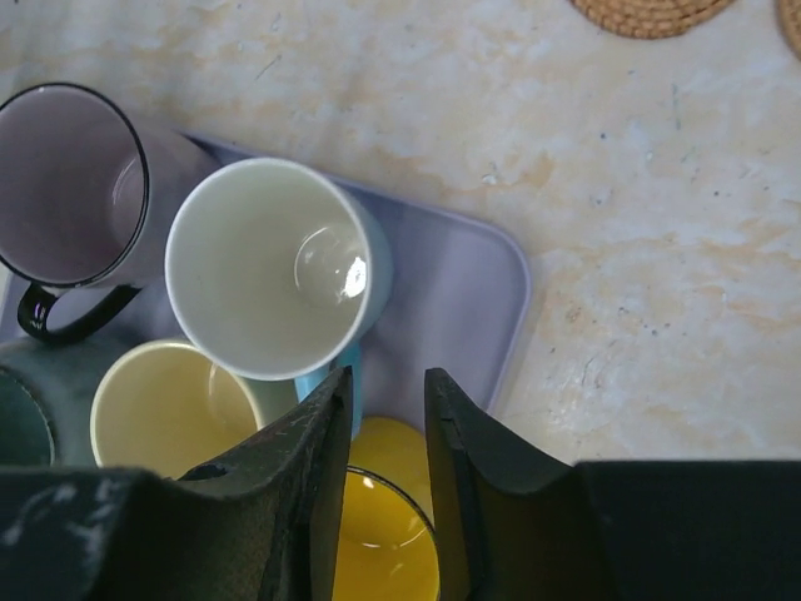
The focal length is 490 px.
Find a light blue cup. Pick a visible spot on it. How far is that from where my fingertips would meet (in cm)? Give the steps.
Where the fingertips would meet: at (387, 371), depth ≈ 14.9 cm
Light blue cup: at (279, 262), depth ≈ 25.6 cm
Forward = object depth - fingertip depth = 25.6 - 14.9 = 10.7 cm
Right of the fingertips ≈ -5.9 cm
Down from the fingertips ≈ -4.2 cm
Straight-line distance = sqrt(forward^2 + right^2 + down^2) = sqrt(10.7^2 + (-5.9)^2 + (-4.2)^2) = 12.9 cm
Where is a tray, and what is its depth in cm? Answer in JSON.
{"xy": [457, 306], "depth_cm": 27.5}
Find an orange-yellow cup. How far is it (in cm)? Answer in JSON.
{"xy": [388, 550], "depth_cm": 27.0}
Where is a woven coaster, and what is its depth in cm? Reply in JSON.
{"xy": [646, 19], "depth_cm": 24.9}
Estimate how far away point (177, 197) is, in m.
0.222
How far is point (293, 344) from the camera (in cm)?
21.4
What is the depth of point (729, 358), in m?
0.258
